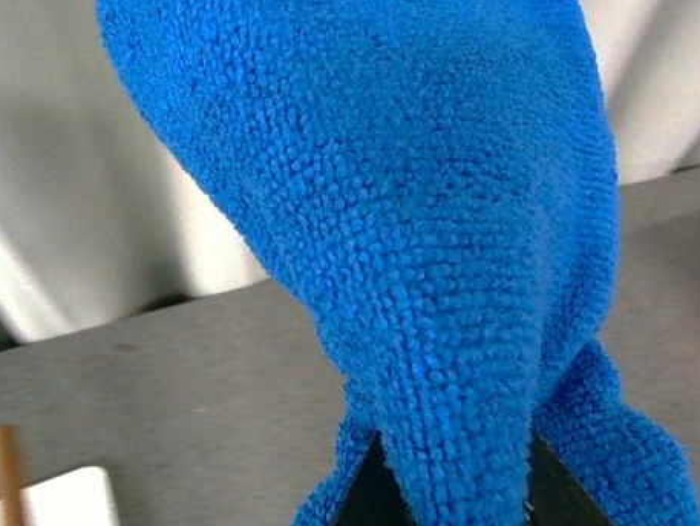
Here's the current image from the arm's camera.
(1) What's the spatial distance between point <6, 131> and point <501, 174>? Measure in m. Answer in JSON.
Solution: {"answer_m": 0.334}
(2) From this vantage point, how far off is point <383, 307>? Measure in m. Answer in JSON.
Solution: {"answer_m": 0.072}
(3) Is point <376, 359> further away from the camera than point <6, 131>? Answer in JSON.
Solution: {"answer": false}
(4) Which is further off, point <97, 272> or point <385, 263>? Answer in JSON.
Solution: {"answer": "point <97, 272>"}
